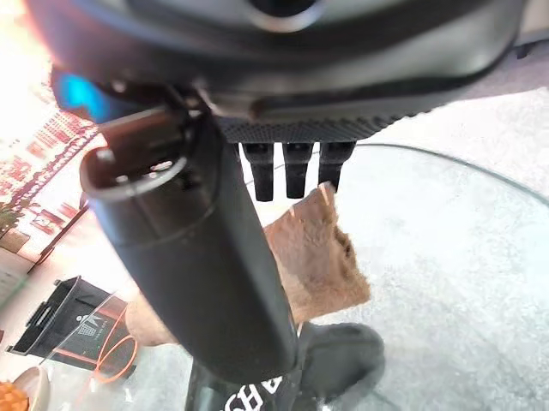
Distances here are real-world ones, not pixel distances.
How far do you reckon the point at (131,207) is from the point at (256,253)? About 1.4 inches, straight-line.
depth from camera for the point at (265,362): About 3.7 inches.
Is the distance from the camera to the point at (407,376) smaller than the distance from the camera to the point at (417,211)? Yes
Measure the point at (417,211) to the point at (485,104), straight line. That's roughly 14.3 inches.
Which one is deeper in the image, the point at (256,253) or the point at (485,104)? Farther: the point at (485,104)
